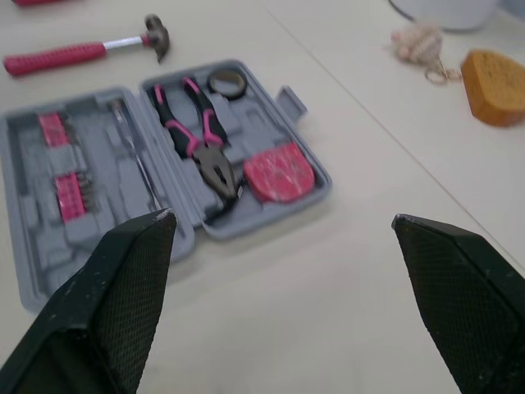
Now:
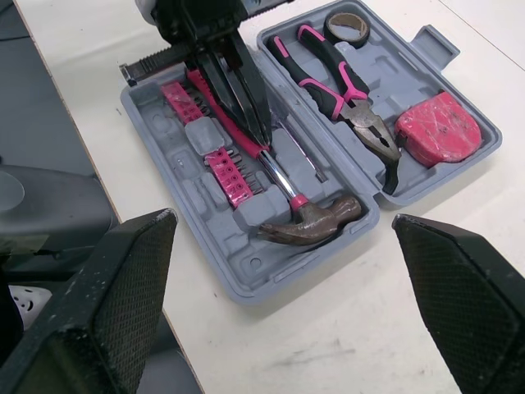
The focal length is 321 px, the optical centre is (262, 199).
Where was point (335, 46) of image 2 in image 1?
[209, 97]
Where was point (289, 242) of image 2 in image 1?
hidden
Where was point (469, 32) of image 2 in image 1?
[340, 97]
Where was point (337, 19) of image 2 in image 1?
[220, 75]
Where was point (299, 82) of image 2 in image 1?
[164, 124]
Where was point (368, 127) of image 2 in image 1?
[213, 166]
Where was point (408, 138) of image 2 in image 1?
[248, 178]
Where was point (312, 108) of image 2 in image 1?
[168, 147]
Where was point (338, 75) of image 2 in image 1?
[203, 121]
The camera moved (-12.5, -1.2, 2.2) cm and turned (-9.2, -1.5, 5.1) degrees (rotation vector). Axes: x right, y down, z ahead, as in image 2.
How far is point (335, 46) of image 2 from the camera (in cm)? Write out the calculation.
Same point in image 1: (209, 97)
Lens distortion: small
Without the rotation = (209, 97) rotated by (9.2, 1.5, -5.1) degrees = (203, 43)
Shift in x = 203 - 335 = -132 px
Pixels from centre = 203 - 262 = -59 px
Depth = (focal length · move right - pixels from centre · move ahead) / shift = (321 · (-12.5) - (-59) · 2.2) / (-132) = (-4012.5 - (-129.8)) / (-132) = -3882.7 / (-132) = 29.4 cm
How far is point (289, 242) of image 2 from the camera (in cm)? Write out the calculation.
Same point in image 1: hidden, so can't triangulate
Estimated depth ≈ 21.4 cm
